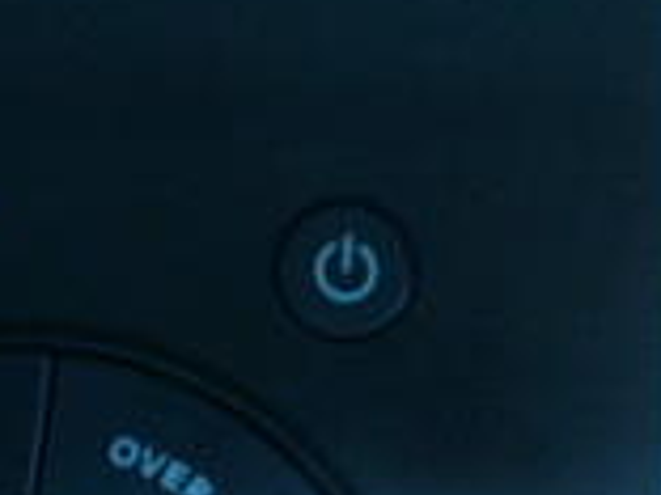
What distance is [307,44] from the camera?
0.115m

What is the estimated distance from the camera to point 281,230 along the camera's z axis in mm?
112

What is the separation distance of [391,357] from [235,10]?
0.110 feet

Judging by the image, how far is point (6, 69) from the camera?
0.365ft

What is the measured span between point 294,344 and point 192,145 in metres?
0.019

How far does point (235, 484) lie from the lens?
10.8 cm

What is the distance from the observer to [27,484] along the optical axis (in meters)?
0.106

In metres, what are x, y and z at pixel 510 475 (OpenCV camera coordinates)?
(0.015, 0.019, 0.112)

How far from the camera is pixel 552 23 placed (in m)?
0.118

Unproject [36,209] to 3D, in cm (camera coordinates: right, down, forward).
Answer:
(-2.5, -0.3, 11.0)

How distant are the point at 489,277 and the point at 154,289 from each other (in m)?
0.029

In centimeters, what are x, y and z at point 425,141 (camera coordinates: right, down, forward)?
(0.8, -0.9, 11.5)

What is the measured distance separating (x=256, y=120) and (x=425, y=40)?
1.7cm

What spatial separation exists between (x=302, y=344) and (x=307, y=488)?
0.012 m

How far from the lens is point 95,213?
0.111 m

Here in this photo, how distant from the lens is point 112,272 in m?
0.110

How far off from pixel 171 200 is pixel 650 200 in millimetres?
43

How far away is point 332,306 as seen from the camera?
4.41 inches
